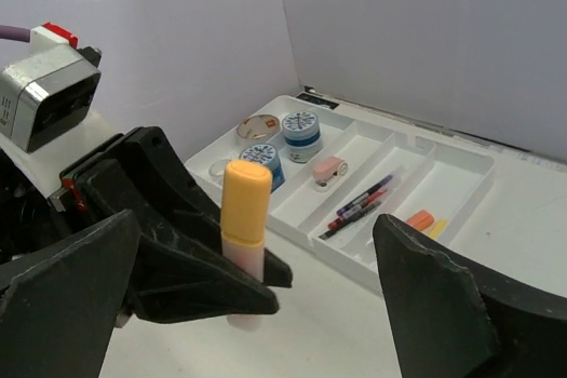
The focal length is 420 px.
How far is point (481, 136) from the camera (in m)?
0.74
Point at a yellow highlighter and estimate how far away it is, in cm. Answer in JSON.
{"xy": [246, 189], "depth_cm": 20.3}
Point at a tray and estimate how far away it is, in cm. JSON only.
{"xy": [441, 178], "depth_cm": 65.3}
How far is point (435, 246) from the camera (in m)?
0.11
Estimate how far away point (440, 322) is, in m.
0.09
